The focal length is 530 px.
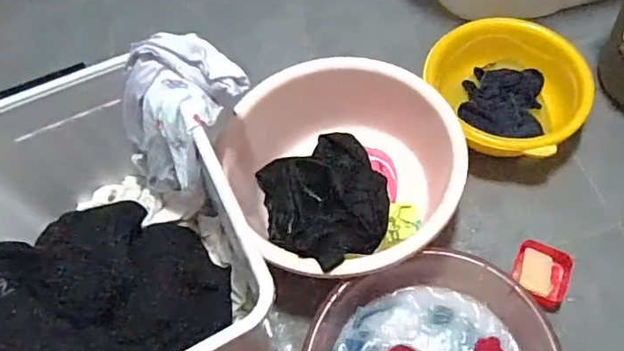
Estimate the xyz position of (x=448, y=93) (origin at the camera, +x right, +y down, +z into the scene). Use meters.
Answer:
(0.273, -0.161, 1.012)

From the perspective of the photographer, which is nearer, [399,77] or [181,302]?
[181,302]

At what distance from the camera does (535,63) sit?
985 mm

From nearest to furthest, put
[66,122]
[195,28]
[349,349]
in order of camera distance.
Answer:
1. [349,349]
2. [66,122]
3. [195,28]

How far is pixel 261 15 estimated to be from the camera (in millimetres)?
1311

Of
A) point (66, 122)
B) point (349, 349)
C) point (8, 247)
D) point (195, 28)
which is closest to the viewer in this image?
point (8, 247)

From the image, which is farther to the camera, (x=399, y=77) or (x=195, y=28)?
(x=195, y=28)

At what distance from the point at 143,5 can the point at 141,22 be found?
0.047m

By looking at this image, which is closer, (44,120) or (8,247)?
(8,247)

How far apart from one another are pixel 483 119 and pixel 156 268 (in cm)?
62.9

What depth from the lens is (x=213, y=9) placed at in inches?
52.60

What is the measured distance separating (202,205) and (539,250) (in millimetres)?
557

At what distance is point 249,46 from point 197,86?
0.594 metres

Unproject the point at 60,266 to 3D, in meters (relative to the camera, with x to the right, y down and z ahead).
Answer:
(-0.312, 0.114, 0.726)

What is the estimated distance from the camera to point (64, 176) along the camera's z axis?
893mm

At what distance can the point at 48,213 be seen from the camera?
0.898 m

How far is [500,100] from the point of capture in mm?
991

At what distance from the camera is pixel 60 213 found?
0.915m

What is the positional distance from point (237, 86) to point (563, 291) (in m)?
0.591

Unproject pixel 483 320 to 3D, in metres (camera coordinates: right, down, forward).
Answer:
(0.255, 0.214, 0.761)

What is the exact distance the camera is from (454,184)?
0.776 metres

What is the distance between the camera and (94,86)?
32.92 inches

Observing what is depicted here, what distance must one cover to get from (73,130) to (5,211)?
14.5cm
